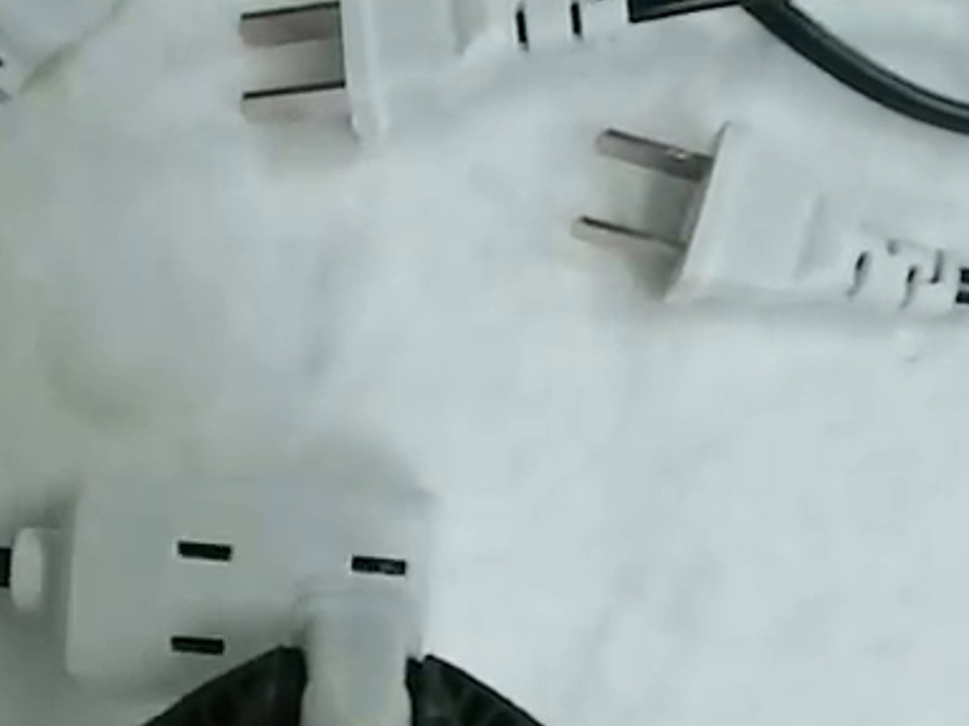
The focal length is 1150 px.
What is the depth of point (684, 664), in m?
0.164
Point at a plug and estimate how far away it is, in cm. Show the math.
Location: (734, 226)
Endpoints: (764, 303), (773, 154)
Size in the image = sqrt((773 - 764)^2 + (303 - 154)^2) = 149 px
Actual size ≈ 2.0 cm
Distance = focal length * actual size / size in the image = 1150 * 2.0 / 149 = 15.4 cm
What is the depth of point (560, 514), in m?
0.165
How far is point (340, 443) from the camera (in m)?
0.165
